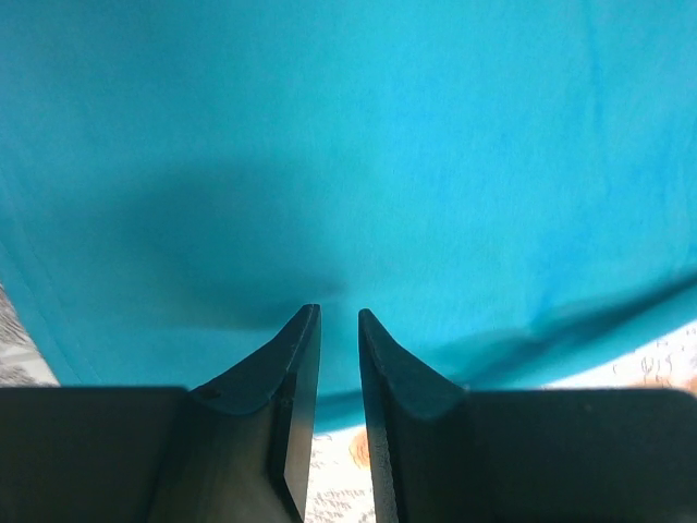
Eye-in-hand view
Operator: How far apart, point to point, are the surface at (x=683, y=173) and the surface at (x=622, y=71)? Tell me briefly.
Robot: Around 5.5 cm, point to point.
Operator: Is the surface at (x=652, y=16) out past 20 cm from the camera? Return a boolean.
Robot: false
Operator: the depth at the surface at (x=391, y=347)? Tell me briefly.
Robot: Looks like 10.3 cm.
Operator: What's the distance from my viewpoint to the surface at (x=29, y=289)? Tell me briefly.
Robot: 14.5 cm.
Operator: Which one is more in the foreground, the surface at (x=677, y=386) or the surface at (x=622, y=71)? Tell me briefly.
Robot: The surface at (x=622, y=71) sits closer.
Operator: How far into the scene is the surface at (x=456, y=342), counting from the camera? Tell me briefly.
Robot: The surface at (x=456, y=342) sits about 18.9 cm away.
